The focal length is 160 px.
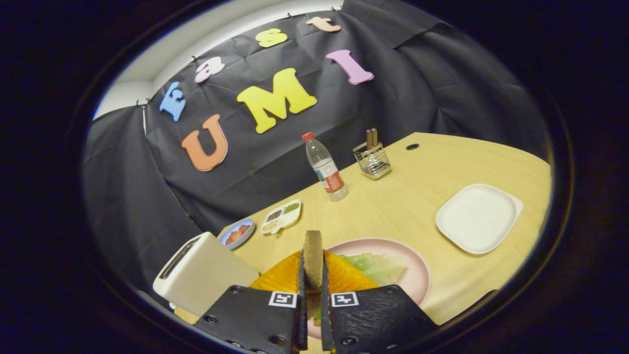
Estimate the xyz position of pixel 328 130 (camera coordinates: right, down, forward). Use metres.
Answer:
(0.047, -0.289, 0.772)

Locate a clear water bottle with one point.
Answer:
(326, 168)

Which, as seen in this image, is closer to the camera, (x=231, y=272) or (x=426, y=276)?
(x=426, y=276)

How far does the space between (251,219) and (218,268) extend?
0.406 metres

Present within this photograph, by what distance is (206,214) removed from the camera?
0.784 m

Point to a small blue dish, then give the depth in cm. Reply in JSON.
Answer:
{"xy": [237, 233], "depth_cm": 50.7}

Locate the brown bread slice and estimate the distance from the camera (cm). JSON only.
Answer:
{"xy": [312, 255], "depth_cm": 11.7}

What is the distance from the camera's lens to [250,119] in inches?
28.58

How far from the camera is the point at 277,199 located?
844 mm

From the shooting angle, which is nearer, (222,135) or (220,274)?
(220,274)

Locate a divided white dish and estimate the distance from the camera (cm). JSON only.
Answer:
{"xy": [281, 216], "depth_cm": 51.5}

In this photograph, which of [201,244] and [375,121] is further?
[375,121]

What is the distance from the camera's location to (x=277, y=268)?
0.326ft

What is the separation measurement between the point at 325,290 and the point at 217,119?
0.975 meters

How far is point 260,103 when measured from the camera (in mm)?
708

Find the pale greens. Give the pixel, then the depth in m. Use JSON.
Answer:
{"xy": [376, 265], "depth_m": 0.172}

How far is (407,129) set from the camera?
2.549 ft

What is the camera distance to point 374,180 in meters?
0.460

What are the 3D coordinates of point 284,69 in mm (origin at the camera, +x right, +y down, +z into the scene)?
(-195, -707, 654)

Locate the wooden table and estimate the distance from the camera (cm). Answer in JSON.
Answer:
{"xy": [408, 206], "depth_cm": 28.2}

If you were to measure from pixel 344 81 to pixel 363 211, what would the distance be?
2.525 feet

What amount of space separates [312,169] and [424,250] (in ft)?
2.295

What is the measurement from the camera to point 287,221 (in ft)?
1.512
